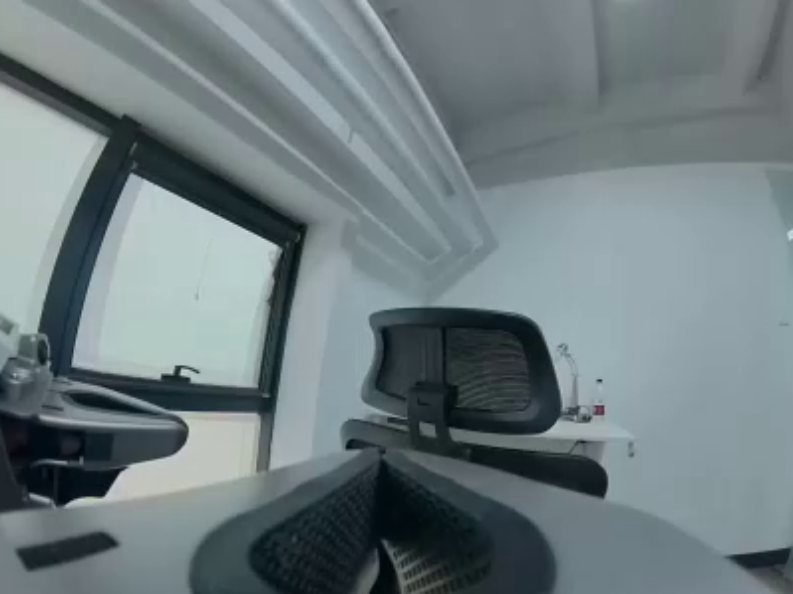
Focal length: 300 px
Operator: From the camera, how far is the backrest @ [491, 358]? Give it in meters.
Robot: 0.423 meters
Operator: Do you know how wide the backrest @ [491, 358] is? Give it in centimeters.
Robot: 17.3 centimeters
